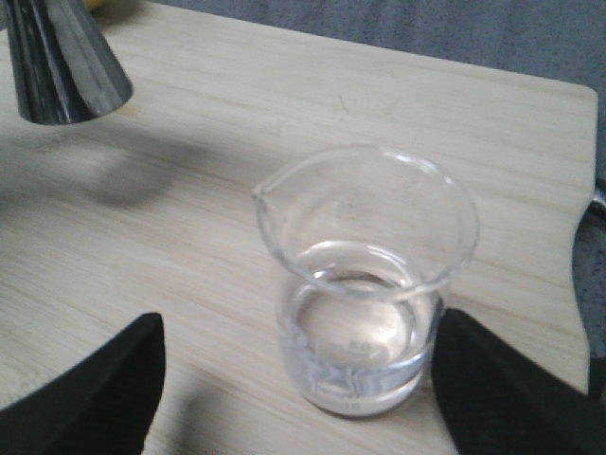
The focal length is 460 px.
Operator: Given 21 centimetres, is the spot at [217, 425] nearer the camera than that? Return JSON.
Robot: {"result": true}
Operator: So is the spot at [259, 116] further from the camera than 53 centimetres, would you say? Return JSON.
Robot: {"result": false}
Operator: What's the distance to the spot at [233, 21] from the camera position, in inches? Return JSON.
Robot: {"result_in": 13.3}
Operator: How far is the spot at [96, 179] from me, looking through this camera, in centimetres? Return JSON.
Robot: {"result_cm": 20.9}
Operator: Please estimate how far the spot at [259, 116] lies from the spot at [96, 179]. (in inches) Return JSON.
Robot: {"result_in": 3.4}
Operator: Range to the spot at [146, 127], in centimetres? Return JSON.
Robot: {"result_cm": 23.9}
